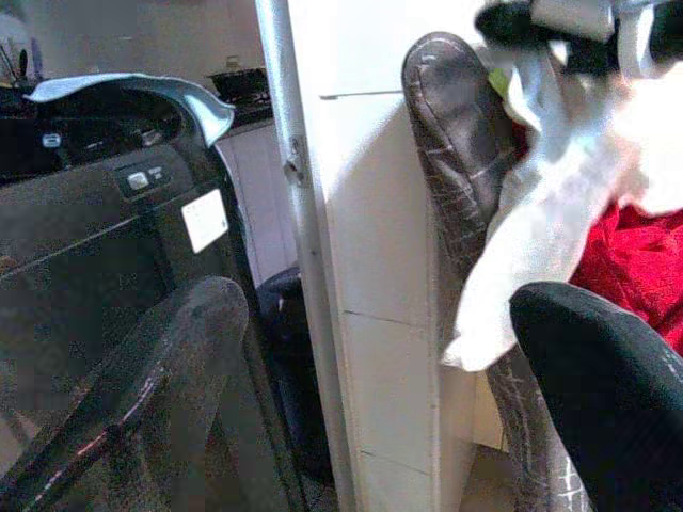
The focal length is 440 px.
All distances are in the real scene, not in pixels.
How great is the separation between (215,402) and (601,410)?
71 millimetres

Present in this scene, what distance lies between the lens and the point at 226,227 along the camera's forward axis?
45.9cm

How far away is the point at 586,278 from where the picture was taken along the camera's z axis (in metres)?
0.293

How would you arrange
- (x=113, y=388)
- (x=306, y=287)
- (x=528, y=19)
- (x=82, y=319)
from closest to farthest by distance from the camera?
(x=113, y=388) → (x=528, y=19) → (x=82, y=319) → (x=306, y=287)

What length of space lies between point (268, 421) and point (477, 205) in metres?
0.426

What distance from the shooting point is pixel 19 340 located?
27.8 cm

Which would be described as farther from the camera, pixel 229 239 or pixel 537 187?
pixel 229 239

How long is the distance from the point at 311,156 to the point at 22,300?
30.0 cm

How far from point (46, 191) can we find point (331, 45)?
288 millimetres

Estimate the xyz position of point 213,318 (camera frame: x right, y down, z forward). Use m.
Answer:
(-0.024, 0.011, 0.083)

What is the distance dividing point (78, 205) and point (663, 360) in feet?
1.118

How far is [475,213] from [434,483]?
490 mm

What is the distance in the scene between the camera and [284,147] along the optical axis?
0.490 meters

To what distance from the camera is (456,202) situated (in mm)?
293

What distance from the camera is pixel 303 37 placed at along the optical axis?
1.420 ft

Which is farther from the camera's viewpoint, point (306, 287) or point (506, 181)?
point (306, 287)

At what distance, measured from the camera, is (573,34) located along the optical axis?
0.228 m

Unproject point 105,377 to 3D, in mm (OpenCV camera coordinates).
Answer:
(-35, 18, 64)

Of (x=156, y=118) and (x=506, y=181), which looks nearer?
(x=506, y=181)

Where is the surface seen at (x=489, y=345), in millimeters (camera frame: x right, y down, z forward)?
(101, 59, 293)

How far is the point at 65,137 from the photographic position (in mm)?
483

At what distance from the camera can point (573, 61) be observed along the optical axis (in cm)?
24.6

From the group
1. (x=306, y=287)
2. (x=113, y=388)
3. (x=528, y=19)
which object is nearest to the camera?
(x=113, y=388)
